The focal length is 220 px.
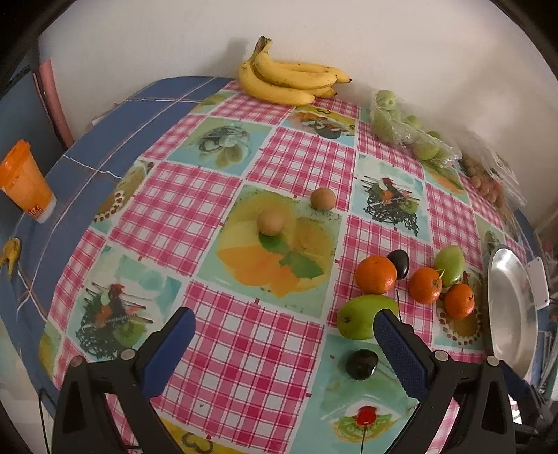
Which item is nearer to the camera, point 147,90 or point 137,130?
point 137,130

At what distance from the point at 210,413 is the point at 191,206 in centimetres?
20.0

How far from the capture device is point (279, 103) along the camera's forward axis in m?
0.33

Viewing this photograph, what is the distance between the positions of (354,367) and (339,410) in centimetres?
4.3

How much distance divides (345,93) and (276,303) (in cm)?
45.2

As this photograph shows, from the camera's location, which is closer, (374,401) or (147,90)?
(374,401)

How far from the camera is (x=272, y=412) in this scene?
0.432 ft

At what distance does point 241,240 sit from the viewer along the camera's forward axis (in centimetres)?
20.0

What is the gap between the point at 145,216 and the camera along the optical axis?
0.20 m

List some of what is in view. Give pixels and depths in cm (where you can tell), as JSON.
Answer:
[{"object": "orange plastic cup", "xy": [24, 182]}, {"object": "dark plum", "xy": [362, 364], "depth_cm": 13.9}, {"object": "large green mango", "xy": [363, 316], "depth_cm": 14.7}]

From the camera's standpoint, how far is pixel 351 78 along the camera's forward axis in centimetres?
33.7

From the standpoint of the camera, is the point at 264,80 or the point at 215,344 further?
the point at 264,80

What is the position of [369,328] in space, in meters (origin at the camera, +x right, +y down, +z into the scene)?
(0.066, 0.063, 0.144)

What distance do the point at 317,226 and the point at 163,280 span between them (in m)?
0.16

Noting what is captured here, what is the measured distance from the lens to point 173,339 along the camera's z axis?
79 mm

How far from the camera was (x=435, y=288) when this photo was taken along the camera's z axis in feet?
0.54

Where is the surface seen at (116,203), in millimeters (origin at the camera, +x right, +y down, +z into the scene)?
(-208, -53, 205)

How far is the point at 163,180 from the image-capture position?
0.23m
